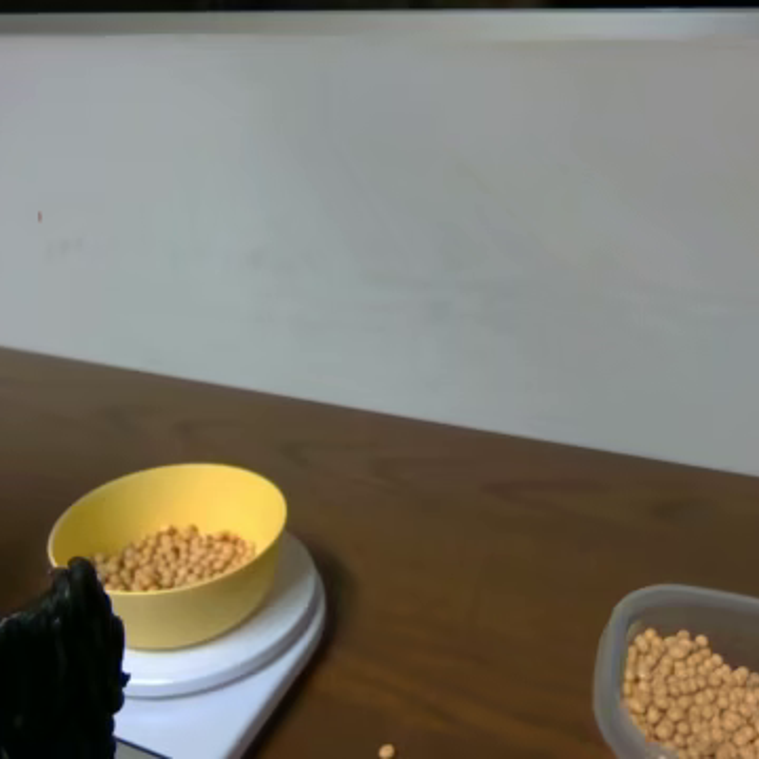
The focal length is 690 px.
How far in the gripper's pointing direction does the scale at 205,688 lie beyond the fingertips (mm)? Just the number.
166
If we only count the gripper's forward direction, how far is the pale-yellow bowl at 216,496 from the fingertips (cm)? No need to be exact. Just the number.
27
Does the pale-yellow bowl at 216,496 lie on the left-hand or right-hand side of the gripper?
left
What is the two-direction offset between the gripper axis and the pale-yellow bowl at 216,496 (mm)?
left 133, then down 164
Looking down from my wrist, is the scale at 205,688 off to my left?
Yes.
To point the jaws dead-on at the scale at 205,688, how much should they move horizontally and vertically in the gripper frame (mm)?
left 113, then down 204
